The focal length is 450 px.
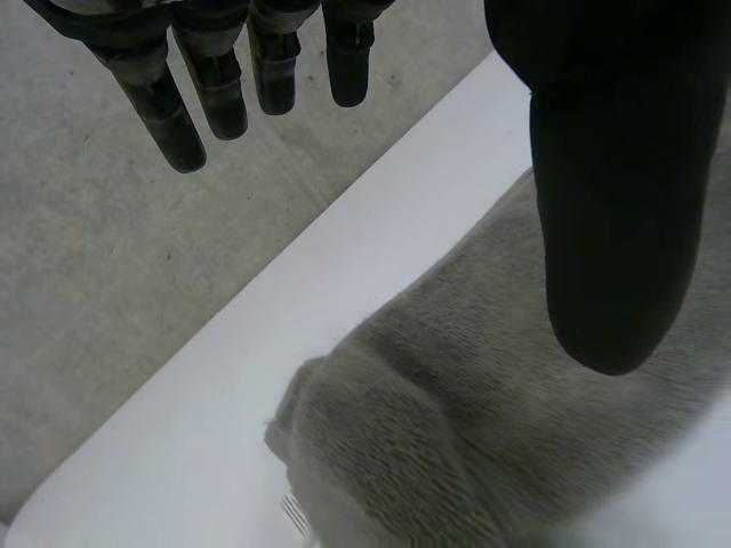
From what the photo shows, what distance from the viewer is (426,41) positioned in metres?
0.702

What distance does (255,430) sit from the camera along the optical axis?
34.8cm

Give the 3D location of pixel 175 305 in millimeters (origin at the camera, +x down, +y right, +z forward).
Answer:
(37, -255, 596)

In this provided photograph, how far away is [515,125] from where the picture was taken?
479 millimetres

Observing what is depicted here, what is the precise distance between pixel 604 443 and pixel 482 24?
2.484ft

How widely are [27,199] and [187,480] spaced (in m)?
0.373

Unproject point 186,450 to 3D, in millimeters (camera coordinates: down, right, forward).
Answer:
(152, -158, 392)

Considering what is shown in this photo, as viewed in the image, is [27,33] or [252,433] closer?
[252,433]

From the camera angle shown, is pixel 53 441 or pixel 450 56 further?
pixel 450 56

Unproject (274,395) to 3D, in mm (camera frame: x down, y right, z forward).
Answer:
(97, -76, 368)

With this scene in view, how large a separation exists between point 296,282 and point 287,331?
95 millimetres

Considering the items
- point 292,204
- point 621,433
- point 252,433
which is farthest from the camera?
point 292,204

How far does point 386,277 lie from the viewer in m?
0.399

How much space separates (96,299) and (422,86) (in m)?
0.563

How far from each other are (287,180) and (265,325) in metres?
0.242

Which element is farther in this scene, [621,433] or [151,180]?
[151,180]

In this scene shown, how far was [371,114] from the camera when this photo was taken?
68.1 centimetres

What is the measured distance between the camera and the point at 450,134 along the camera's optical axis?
1.913 ft

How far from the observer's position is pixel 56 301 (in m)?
0.530

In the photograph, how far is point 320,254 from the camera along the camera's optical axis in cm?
54.6

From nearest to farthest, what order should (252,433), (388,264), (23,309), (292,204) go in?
(252,433) → (388,264) → (23,309) → (292,204)

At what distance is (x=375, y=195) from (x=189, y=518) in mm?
409

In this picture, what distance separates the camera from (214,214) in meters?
0.598
